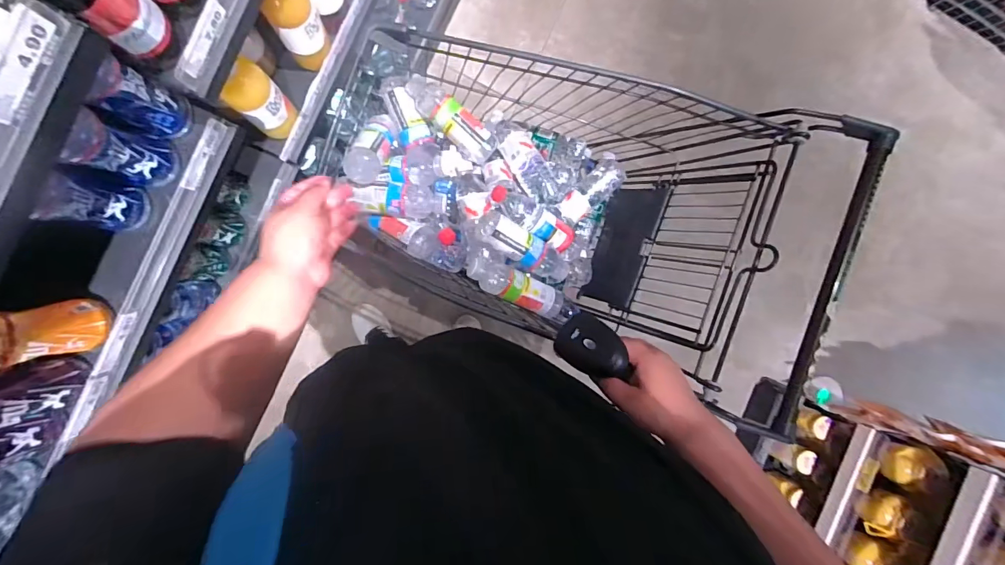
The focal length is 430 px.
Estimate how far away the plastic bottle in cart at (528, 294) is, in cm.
88.3
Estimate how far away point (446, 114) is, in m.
0.851
